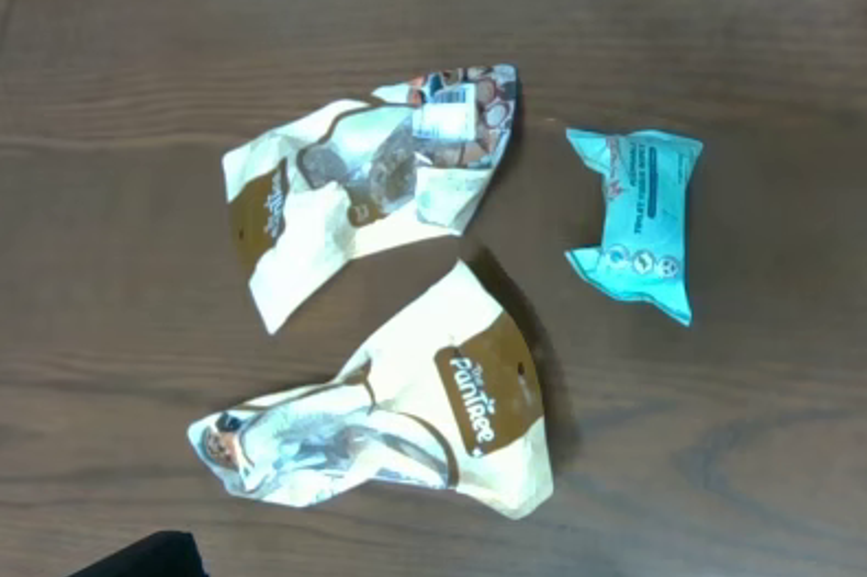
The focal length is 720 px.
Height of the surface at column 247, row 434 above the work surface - 39mm.
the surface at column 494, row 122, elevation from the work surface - 27mm.
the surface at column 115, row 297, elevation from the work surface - 0mm.
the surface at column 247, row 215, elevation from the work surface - 17mm.
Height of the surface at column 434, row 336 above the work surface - 29mm.
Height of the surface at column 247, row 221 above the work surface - 17mm.
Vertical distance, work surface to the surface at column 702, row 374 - 0mm.
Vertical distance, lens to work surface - 431mm.
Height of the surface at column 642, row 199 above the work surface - 44mm.
